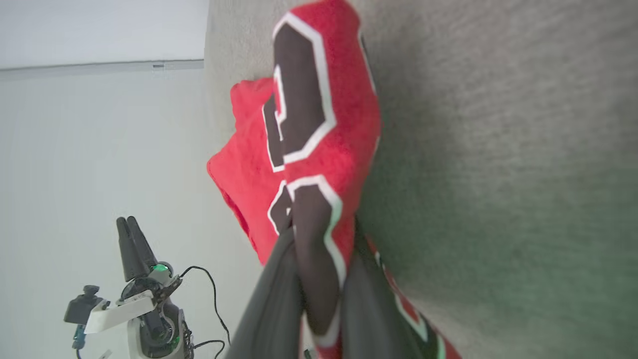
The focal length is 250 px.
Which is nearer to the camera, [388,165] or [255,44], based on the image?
[388,165]

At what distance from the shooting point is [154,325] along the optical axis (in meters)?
0.30

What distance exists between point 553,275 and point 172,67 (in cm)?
105.8

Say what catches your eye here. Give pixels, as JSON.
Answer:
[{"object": "garment", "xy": [319, 125]}]

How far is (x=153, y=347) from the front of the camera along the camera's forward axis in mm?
304

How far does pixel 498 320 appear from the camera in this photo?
8.8 centimetres

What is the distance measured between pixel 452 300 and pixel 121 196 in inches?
37.56

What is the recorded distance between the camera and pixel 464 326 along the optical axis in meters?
0.10

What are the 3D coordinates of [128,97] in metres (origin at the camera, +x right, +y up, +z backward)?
(-0.626, 0.264, -0.786)

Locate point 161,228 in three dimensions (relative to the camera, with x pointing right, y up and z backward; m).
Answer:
(-0.524, -0.172, -0.806)

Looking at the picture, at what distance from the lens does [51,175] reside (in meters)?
0.68

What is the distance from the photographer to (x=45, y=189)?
699 millimetres

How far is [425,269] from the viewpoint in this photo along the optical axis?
11.1 cm

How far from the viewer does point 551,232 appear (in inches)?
2.56

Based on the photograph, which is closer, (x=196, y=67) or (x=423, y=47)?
(x=423, y=47)

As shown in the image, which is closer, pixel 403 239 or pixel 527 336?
pixel 527 336

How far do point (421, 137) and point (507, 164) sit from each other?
0.095 feet

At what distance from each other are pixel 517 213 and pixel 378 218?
0.06m
